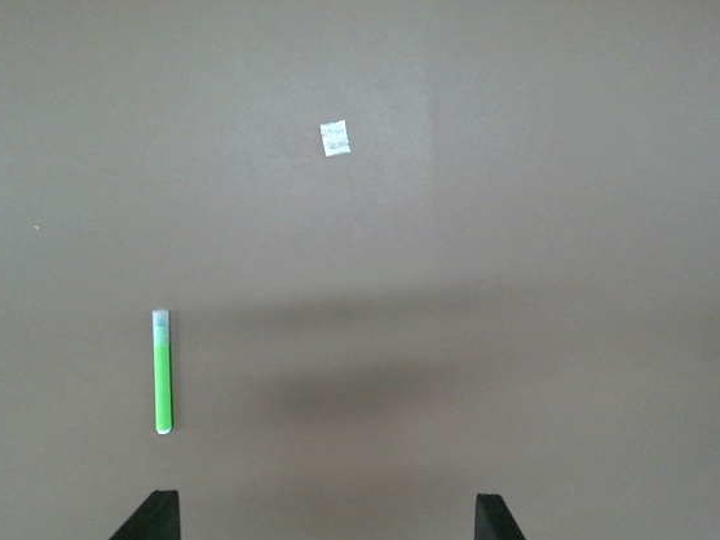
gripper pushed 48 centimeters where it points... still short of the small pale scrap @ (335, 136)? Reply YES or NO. NO
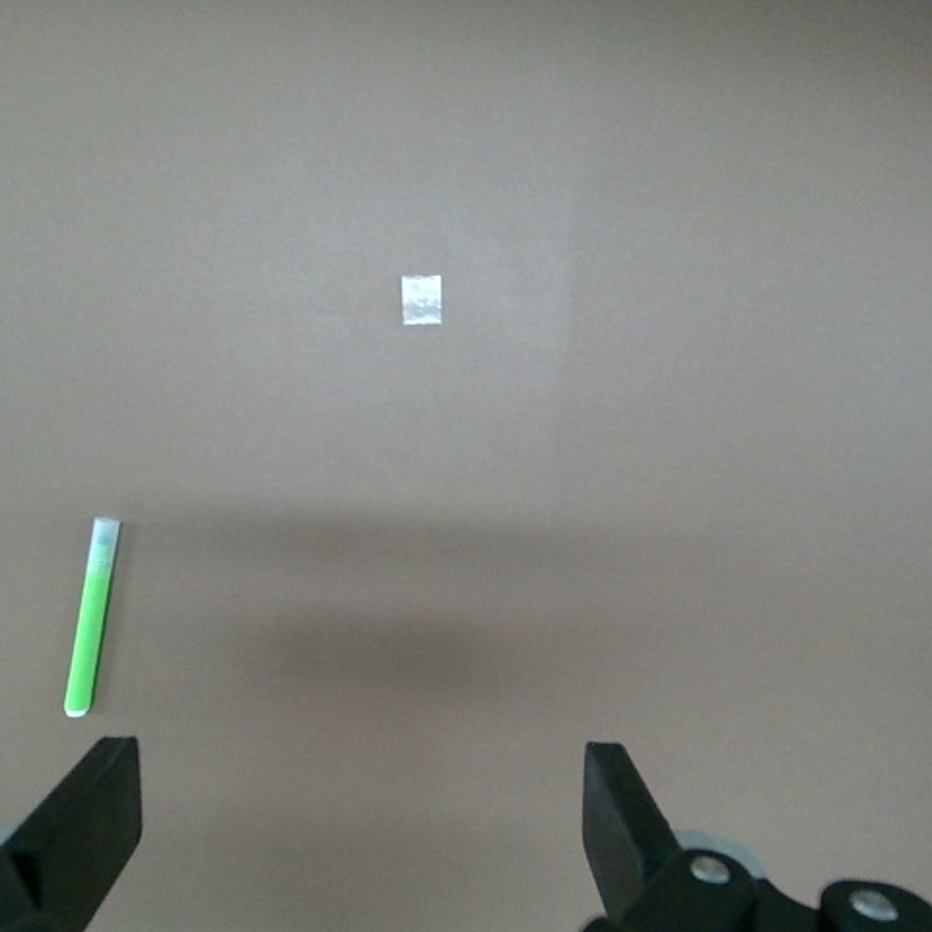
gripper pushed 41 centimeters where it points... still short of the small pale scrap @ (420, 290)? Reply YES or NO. NO
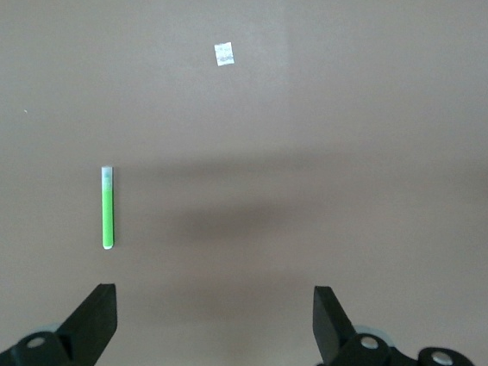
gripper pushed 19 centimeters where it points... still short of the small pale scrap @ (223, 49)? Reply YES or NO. YES
